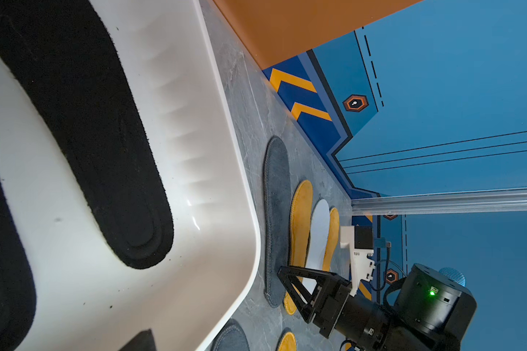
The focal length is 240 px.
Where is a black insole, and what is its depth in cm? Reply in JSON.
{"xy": [43, 29], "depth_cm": 15.8}
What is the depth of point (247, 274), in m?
0.232
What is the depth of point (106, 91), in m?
0.190
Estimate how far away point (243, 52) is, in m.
0.358
